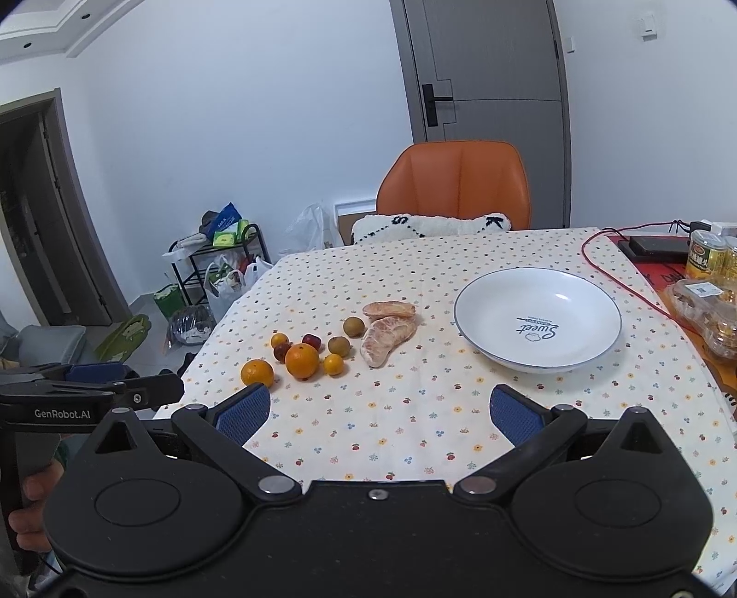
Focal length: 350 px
To end up at the white plate at pixel <543, 320>, should the small orange fruit at pixel <303, 360> be nudged left or right?
right
Is the small orange fruit at pixel <303, 360> more than 2 cm wide from edge to edge?
Yep.
